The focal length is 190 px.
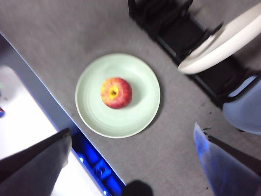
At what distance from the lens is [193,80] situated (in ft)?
1.473

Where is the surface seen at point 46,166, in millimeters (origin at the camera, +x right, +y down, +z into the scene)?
(-44, 36, 99)

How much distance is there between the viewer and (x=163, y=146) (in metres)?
0.425

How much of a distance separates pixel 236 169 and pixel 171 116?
0.355m

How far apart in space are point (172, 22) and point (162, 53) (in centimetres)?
8.3

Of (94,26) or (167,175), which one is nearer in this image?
(167,175)

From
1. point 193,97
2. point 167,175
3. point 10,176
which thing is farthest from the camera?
point 193,97

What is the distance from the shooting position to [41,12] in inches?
20.32

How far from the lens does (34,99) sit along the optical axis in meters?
0.464

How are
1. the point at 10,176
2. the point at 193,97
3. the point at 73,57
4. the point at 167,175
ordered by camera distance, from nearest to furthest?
1. the point at 10,176
2. the point at 167,175
3. the point at 193,97
4. the point at 73,57

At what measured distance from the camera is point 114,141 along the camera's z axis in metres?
0.433

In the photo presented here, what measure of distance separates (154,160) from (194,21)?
1.191 ft

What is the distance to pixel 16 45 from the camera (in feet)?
1.636

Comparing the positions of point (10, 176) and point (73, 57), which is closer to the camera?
point (10, 176)

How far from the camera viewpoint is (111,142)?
433mm

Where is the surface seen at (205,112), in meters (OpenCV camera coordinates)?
(0.177, 0.033, 0.438)

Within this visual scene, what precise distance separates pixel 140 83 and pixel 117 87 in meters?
0.085

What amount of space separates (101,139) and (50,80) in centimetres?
19.8

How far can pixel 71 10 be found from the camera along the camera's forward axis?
51.3 cm

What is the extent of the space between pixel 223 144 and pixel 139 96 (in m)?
0.347

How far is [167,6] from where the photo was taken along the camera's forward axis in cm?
48.1

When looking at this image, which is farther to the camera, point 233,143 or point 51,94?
point 51,94

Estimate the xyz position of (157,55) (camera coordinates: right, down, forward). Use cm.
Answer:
(6.9, -11.0, 47.5)
